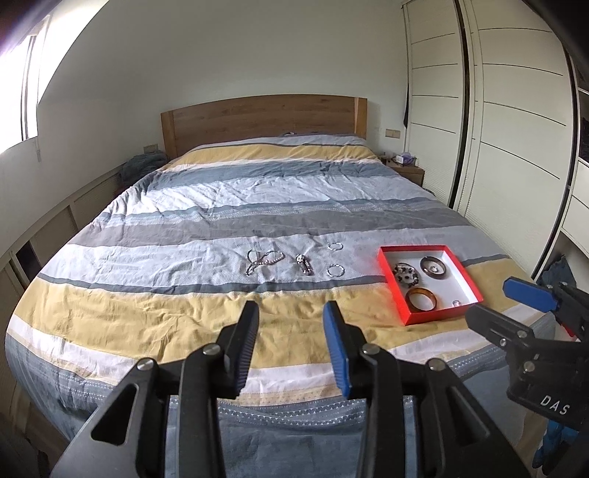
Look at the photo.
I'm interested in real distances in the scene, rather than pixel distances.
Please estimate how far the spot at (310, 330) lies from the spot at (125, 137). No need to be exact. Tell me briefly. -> Best guess: 8 ft.
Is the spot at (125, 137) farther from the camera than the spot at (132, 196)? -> yep
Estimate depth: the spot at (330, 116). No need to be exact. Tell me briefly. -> Roughly 6 ft from the viewpoint.
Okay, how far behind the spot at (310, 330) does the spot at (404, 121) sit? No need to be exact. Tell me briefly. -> 5 ft farther.
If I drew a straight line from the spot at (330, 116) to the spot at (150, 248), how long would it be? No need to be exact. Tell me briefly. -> Around 6 ft, point to point.
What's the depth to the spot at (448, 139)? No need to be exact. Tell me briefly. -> Maybe 4 ft.
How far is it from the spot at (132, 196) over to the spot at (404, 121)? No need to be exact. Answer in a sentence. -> It's about 8 ft.
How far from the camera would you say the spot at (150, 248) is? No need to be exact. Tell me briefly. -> 2 ft.
